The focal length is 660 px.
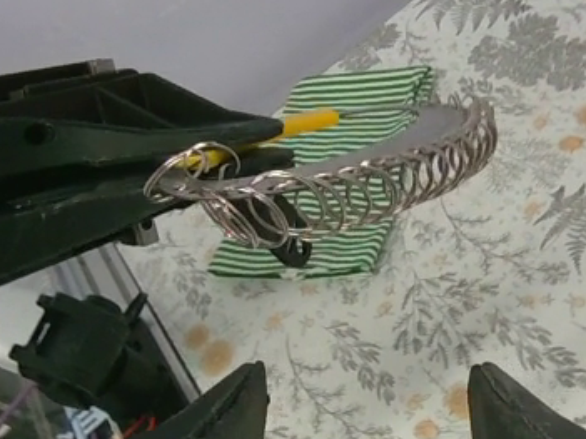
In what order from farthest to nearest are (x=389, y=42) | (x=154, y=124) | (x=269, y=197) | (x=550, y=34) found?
(x=389, y=42) → (x=550, y=34) → (x=154, y=124) → (x=269, y=197)

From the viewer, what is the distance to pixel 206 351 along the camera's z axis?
2.158ft

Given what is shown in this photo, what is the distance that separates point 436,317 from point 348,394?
0.10 metres

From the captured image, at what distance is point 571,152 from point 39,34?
560 millimetres

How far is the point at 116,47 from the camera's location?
78.8 centimetres

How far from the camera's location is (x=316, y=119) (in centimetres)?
26.2

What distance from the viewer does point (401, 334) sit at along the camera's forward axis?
1.845 ft

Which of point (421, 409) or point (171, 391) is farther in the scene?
point (171, 391)

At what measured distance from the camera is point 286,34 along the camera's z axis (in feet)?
2.86

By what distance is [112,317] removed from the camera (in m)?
0.57

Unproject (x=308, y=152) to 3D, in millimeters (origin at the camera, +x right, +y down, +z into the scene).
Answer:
(18, -73, 744)

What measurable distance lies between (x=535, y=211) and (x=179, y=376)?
0.38m

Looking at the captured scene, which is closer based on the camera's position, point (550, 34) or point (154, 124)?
point (154, 124)

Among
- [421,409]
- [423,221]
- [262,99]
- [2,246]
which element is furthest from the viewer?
[262,99]

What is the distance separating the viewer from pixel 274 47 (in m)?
0.88

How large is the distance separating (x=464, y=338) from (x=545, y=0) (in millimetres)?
425

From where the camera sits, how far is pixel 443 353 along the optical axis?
533 millimetres

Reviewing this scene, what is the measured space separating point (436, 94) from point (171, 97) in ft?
1.66

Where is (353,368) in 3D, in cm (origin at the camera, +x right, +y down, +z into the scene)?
(5.3, 13.1, 56.5)

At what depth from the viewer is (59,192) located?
0.24 meters

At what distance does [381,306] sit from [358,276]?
0.04 meters

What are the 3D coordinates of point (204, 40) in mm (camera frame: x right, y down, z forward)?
(-103, -212, 828)

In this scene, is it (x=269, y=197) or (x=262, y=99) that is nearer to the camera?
(x=269, y=197)
